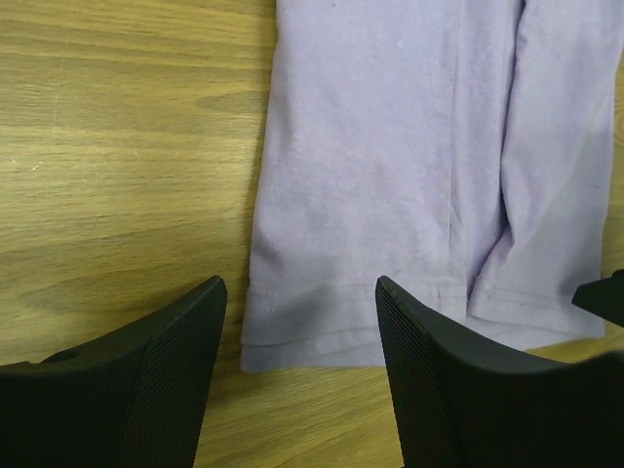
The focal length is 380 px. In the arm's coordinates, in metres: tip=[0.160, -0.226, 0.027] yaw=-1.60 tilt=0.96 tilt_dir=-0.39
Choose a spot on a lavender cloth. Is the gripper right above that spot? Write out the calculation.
Lavender cloth: at (439, 143)
Spot straight below the gripper: (287, 283)
Error right in the image ≈ 0.086 m
Error up in the image ≈ 0.068 m
Image right, in the arm's axes = (cos(yaw), sin(yaw)) = (cos(-1.60), sin(-1.60)) = (-0.029, -1.000)
Image up, in the arm's axes = (-sin(yaw), cos(yaw)) = (1.000, -0.029)
Move = error right × image right + error up × image up = 0.086 × (-0.029, -1.000) + 0.068 × (1.000, -0.029) = (0.066, -0.088) m
Target = tip + move = (0.160, -0.226) + (0.066, -0.088) = (0.226, -0.314) m
Length of the move = √(0.066² + (-0.088)²) = 0.110 m
Lined up (within 0.02 m)? 0.110 ≥ 0.02, so no
